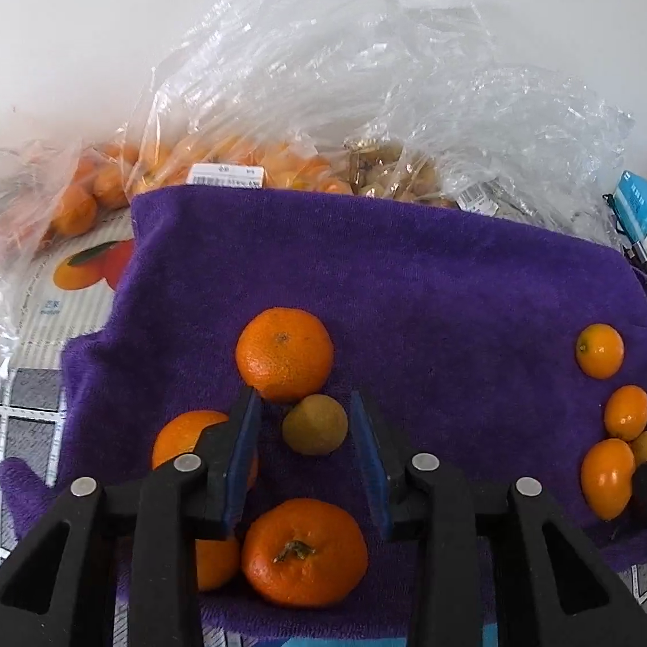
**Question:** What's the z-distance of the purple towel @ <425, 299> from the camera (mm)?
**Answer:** around 191 mm

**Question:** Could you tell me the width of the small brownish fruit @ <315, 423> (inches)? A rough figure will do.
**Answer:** around 1 in

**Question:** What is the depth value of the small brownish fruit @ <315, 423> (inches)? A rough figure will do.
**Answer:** around 5 in

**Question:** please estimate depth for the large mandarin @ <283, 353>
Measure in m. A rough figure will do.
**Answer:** around 0.14 m

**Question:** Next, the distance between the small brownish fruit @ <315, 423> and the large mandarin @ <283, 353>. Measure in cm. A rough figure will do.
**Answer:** around 3 cm

